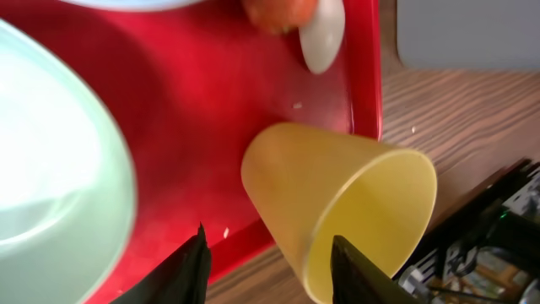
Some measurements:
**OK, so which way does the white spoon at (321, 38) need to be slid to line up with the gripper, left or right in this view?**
left

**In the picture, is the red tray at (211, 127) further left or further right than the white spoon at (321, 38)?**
left

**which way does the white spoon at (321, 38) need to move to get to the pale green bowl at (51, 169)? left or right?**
left

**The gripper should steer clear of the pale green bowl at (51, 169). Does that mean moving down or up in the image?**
down

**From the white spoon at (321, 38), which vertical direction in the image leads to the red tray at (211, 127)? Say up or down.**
down

